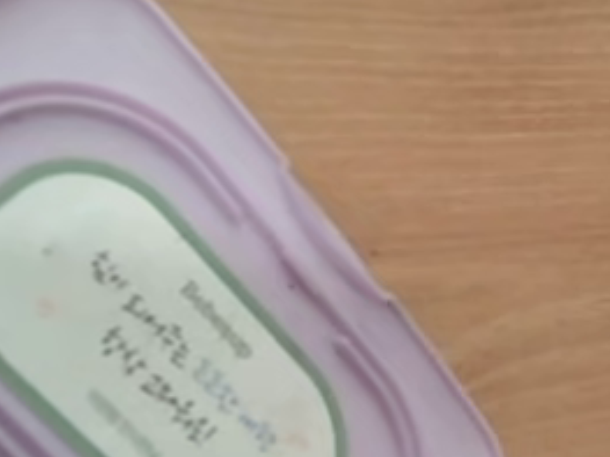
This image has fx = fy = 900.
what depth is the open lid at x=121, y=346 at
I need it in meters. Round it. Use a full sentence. The depth of the open lid at x=121, y=346 is 0.16 m.
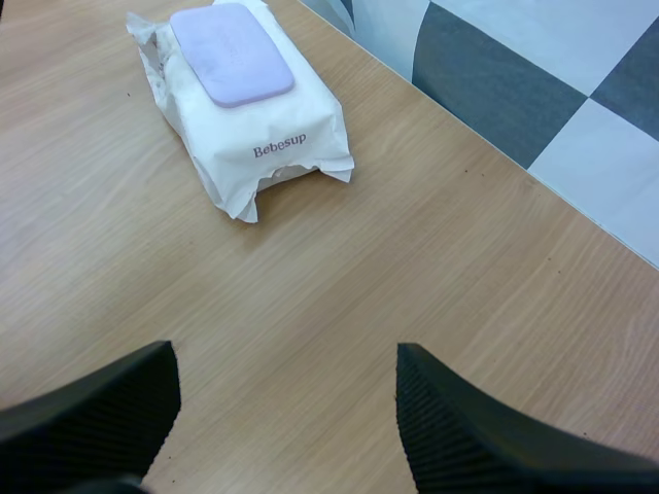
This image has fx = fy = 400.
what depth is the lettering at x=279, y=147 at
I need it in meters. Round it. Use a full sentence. The depth of the lettering at x=279, y=147 is 0.29 m.
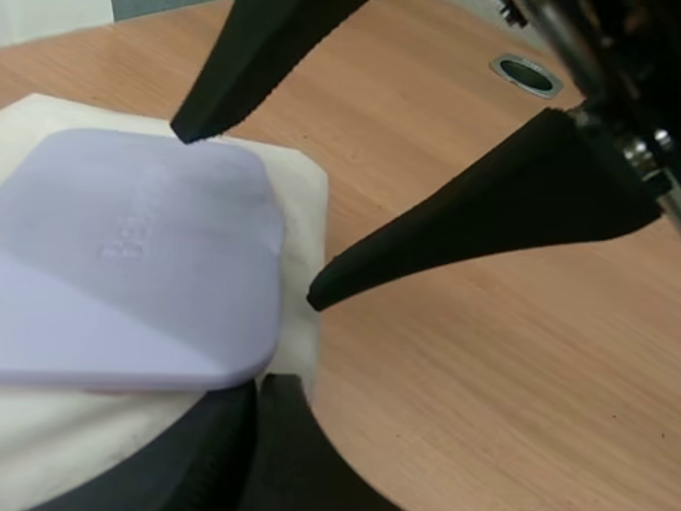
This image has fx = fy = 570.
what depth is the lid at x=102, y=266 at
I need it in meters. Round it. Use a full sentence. The depth of the lid at x=102, y=266 is 0.13 m.
